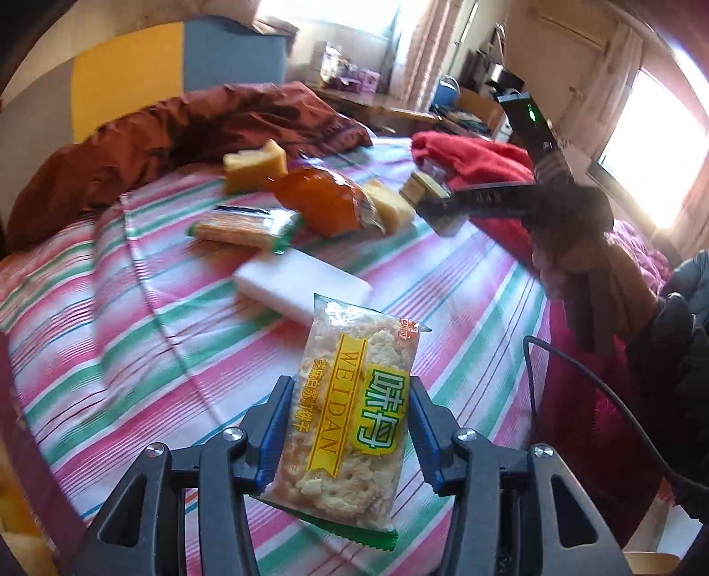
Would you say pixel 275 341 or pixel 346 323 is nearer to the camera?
pixel 346 323

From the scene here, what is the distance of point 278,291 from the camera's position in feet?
0.64

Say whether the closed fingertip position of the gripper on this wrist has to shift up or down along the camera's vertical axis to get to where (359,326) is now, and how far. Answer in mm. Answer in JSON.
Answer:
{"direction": "up", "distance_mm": 27}

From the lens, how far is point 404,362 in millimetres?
116

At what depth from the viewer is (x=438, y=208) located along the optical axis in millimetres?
228

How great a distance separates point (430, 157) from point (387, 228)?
28.3cm

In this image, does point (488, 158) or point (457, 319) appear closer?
point (457, 319)

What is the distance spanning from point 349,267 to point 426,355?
10.8cm

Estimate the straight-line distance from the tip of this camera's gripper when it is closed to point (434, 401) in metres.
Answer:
0.09

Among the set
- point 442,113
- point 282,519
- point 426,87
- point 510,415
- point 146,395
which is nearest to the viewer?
point 282,519

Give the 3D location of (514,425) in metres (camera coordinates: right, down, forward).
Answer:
(0.140, 0.098, 0.184)

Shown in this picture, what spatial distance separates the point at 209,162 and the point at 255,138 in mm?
82

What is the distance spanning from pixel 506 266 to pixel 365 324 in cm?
29.8

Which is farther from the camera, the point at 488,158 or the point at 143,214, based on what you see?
the point at 488,158

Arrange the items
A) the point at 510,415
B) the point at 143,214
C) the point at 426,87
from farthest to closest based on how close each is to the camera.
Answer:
1. the point at 426,87
2. the point at 143,214
3. the point at 510,415

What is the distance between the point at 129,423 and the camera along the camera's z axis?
0.12 metres

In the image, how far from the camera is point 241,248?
0.786 ft

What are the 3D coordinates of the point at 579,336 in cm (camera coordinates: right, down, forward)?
(18.9, 2.2, 16.2)

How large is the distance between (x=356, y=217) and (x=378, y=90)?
1450 mm

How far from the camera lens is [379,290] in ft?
0.81

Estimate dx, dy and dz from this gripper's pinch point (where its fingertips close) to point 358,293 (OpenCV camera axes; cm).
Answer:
(0.8, -4.7, 8.0)

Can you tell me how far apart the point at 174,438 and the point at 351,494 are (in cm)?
11.5

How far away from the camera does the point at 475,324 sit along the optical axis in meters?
0.24

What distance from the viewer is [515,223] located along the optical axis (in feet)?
1.10

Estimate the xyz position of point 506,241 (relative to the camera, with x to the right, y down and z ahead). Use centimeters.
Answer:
(24.2, -10.4, 35.7)

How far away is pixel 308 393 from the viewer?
107mm

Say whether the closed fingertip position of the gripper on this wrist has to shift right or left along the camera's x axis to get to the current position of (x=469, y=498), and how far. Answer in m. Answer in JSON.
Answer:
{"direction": "right", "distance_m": 0.030}
